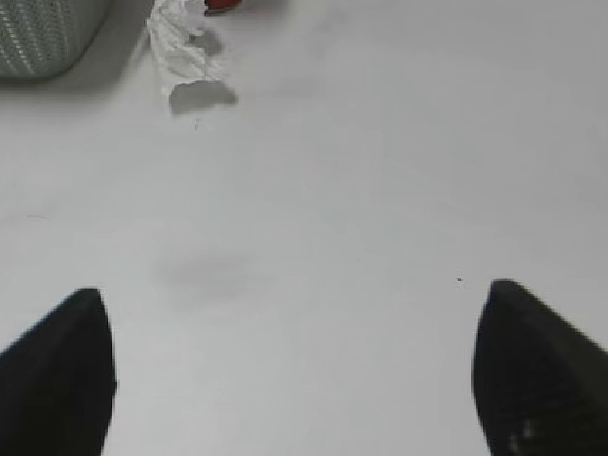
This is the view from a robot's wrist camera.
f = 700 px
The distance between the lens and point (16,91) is 48.4 cm.
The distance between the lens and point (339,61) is 49.4 cm.
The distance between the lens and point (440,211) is 42.0 cm.
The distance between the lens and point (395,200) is 42.6 cm.
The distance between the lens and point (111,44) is 51.0 cm.
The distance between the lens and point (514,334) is 10.5 cm.
